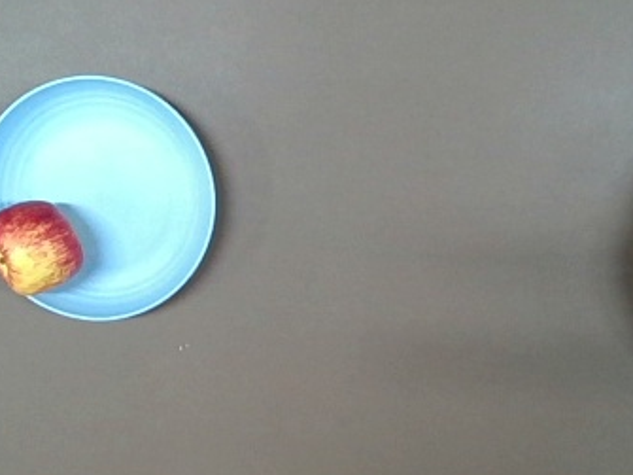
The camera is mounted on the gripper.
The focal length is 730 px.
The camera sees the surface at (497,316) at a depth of 62.3 cm.
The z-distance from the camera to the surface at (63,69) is 60.4 cm.
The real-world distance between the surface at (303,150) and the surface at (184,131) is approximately 9.8 cm.
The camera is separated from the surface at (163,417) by 63.5 cm.
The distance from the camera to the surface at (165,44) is 60.2 cm.
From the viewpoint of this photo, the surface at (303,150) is 61.0 cm away.
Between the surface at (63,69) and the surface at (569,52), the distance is 41.5 cm.
